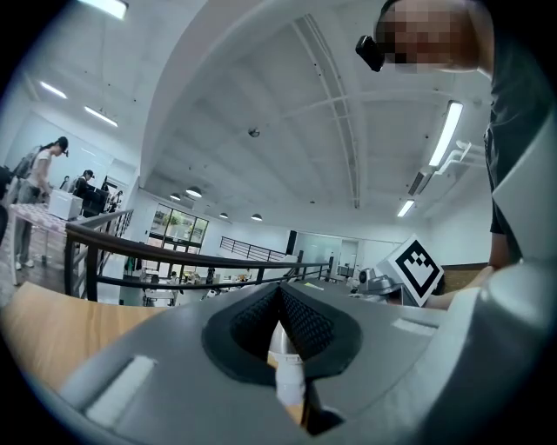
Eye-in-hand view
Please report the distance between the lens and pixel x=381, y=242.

Approximately 442.0 cm.

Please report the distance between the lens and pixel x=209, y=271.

Approximately 645.3 cm.

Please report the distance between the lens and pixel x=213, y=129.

Approximately 277.4 cm.

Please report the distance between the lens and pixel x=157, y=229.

Approximately 560.3 cm.

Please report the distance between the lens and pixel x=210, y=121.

Approximately 253.7 cm.

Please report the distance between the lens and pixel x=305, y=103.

Approximately 182.9 cm.

